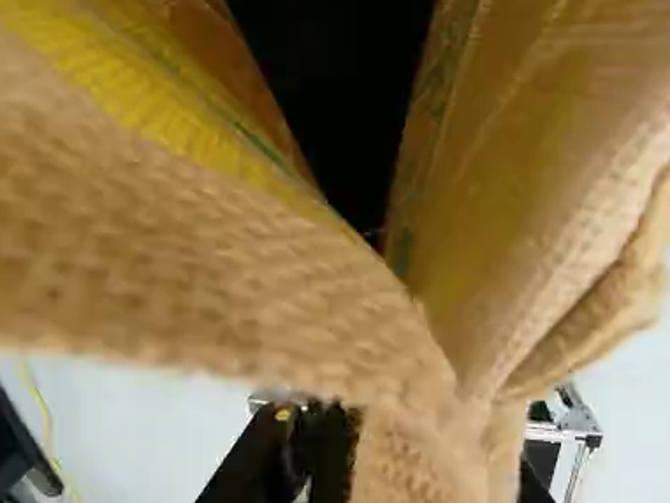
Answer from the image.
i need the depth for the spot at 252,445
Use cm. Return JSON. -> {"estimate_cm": 12.0}
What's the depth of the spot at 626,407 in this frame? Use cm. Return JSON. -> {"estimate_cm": 116.6}
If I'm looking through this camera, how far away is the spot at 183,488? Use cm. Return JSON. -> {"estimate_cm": 159.0}
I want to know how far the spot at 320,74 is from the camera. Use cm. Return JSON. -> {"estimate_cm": 19.0}
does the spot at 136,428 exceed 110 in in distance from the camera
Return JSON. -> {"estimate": false}
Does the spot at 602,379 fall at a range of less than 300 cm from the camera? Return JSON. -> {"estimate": true}
